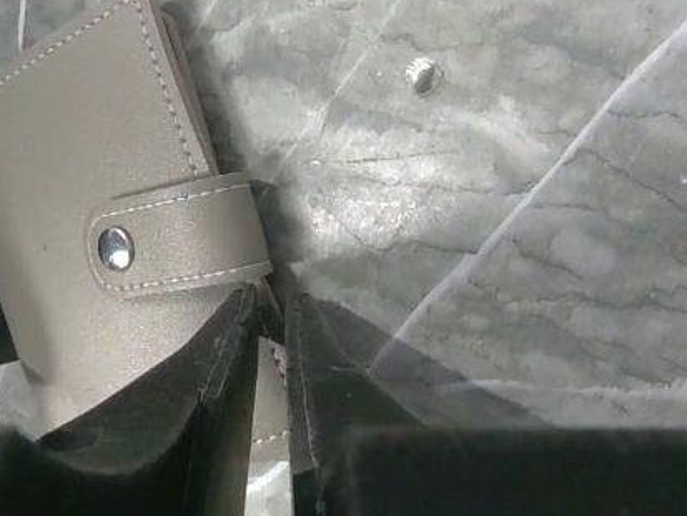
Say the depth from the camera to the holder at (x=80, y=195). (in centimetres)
16.1 centimetres
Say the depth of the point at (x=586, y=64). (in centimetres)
11.3 centimetres
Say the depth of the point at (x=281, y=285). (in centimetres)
15.6 centimetres
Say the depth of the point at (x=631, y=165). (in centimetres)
11.3 centimetres
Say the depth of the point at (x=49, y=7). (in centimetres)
17.6 centimetres
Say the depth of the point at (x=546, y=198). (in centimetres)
12.1 centimetres
